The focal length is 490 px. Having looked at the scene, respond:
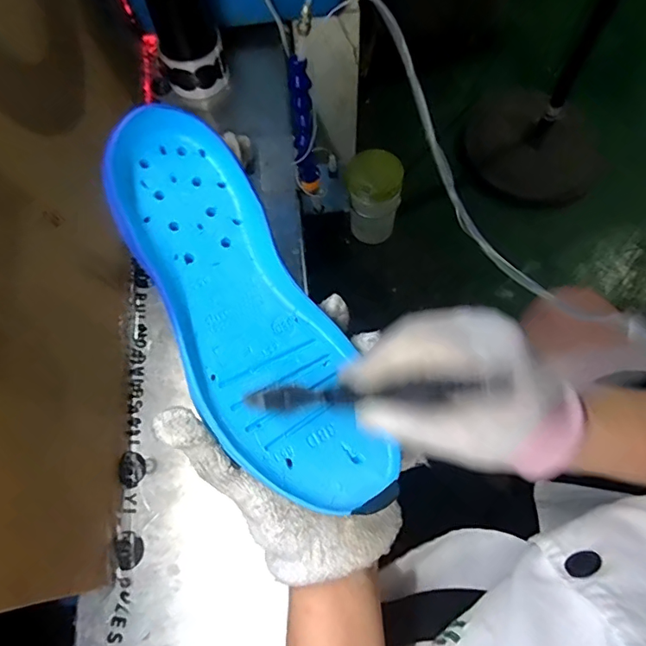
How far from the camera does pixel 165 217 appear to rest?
30.0 cm

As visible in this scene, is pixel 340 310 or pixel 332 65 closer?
pixel 340 310

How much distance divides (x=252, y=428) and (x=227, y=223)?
0.417 feet

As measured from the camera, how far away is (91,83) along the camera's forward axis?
0.532m

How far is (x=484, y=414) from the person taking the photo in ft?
0.812

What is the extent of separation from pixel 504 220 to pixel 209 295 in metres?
1.200

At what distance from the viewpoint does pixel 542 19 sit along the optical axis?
4.704ft

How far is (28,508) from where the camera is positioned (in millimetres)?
377

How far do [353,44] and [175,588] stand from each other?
0.757m

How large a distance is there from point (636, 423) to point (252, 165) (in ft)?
1.656

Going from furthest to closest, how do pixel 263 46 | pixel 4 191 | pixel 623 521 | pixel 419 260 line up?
pixel 419 260
pixel 263 46
pixel 4 191
pixel 623 521

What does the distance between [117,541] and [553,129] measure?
131.6 cm

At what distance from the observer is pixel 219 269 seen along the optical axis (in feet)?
0.990

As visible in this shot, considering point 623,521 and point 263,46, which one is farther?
point 263,46

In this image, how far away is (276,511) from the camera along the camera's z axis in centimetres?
28.4

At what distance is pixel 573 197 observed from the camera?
4.389 ft

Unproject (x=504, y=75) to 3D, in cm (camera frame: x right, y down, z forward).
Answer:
(45.7, -62.2, 122.6)

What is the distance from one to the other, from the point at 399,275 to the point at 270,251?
945 millimetres

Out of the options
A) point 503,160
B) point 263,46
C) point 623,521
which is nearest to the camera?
point 623,521

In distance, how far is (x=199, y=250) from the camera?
30.2cm

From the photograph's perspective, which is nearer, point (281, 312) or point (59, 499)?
point (281, 312)

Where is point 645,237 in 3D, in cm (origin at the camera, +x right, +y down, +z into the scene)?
(87.3, -23.0, 131.8)

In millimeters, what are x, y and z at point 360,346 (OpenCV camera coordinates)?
(24, 15, 309)
